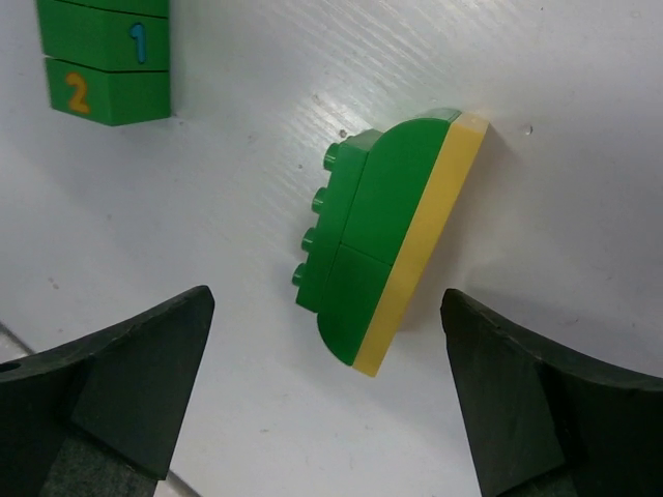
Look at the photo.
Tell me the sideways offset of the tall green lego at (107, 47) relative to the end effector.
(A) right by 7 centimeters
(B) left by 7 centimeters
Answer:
B
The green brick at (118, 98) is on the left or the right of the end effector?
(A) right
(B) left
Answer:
B
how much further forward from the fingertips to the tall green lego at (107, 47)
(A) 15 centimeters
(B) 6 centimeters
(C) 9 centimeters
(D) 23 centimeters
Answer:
B
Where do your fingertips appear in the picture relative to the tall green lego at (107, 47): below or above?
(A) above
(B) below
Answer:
B
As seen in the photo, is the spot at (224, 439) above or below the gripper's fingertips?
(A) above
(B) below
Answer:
B
